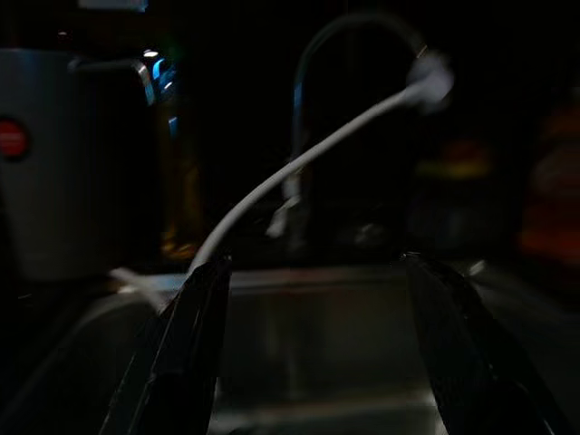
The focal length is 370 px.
Along the viewing direction, how far away is the white hose @ (299,163)? -> 38.8 cm
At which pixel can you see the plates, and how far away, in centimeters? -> I'd need a view that shows the plates, and this one doesn't.
